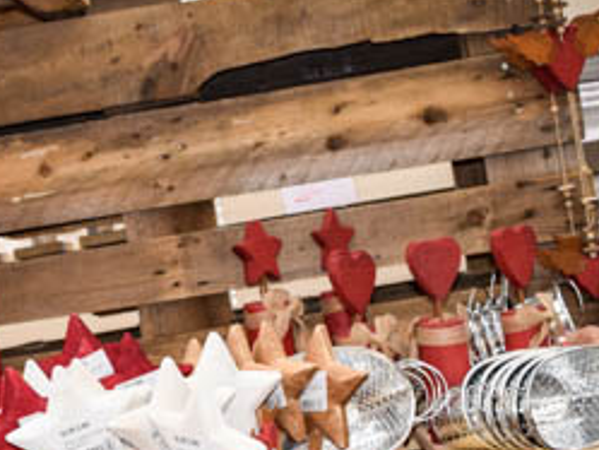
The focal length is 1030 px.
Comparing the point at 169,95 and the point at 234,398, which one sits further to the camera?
the point at 169,95

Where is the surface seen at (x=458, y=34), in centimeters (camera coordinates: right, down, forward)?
(34, -41, 237)

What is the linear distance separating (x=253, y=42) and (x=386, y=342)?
0.84 metres

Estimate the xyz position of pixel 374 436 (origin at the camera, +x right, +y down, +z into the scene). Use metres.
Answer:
(0.10, 0.30, 1.45)

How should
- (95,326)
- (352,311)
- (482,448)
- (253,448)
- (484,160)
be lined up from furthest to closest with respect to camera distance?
(95,326) → (484,160) → (352,311) → (482,448) → (253,448)

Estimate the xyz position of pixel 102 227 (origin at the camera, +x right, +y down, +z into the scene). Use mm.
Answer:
(-665, 6, 3460)

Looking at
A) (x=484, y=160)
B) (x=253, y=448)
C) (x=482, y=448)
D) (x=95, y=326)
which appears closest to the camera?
(x=253, y=448)

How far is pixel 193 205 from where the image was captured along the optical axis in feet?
7.48

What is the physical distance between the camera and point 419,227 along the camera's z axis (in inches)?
89.7

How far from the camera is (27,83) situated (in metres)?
2.24

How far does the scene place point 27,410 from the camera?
1222 mm

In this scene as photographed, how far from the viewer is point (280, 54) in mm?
2278

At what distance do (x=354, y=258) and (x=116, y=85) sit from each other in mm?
679

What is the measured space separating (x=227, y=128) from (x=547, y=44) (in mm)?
661

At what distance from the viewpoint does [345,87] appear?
2.29 meters

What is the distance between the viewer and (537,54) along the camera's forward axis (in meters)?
2.18

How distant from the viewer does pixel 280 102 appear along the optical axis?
2.28 metres

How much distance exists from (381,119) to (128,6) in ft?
1.98

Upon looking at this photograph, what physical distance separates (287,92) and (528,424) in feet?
3.36

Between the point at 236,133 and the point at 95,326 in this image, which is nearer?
the point at 236,133

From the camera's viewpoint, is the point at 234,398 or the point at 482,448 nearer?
the point at 234,398

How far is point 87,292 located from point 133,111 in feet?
1.34

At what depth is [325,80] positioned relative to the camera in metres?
2.36
